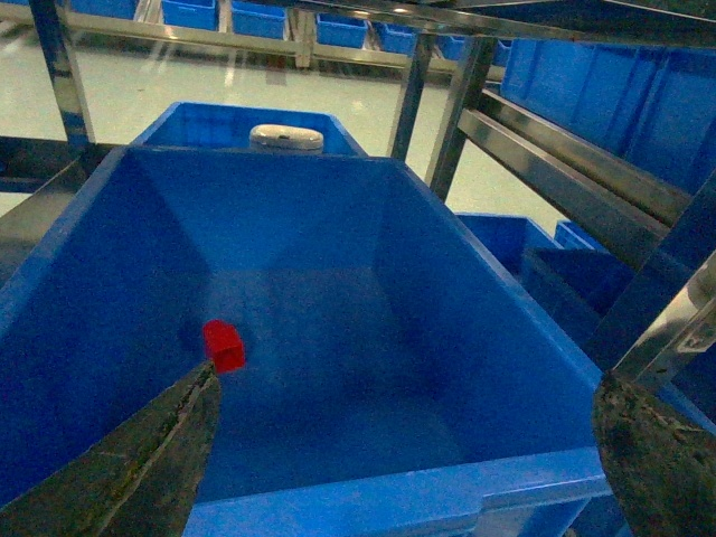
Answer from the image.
[INFO] hand lateral shift for the small red block located at (225, 346): 15.7 cm left
[INFO] the small red block located at (225, 346) distance along gripper axis: 28.2 cm
